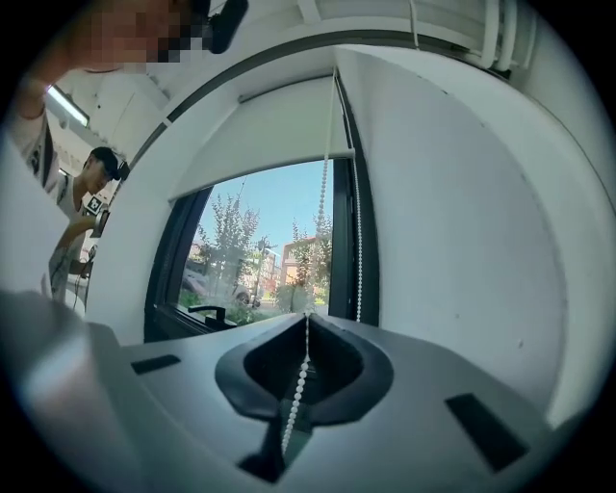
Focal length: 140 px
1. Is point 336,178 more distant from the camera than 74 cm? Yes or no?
no
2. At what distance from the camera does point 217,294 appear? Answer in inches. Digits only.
15.7
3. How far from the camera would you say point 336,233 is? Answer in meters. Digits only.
0.304
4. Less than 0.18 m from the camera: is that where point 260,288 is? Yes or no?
no
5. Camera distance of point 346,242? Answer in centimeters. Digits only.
29.0
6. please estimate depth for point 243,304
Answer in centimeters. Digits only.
36.9
